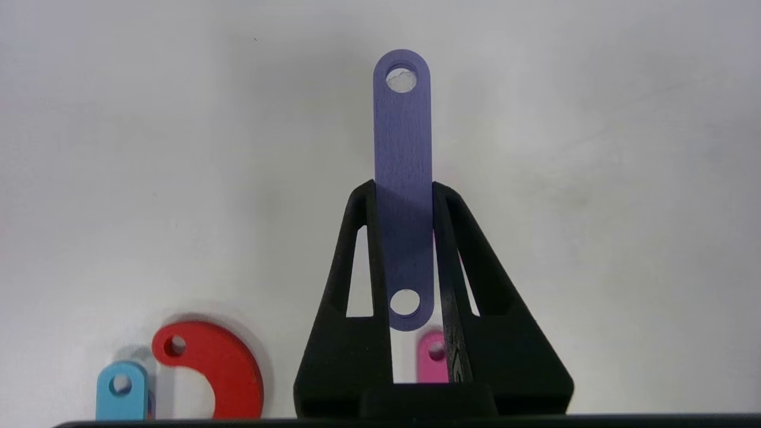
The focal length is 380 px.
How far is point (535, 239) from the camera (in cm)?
19.5
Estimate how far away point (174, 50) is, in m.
0.192
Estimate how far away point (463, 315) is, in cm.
8.0
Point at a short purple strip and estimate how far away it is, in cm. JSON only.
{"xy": [403, 148], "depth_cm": 11.8}
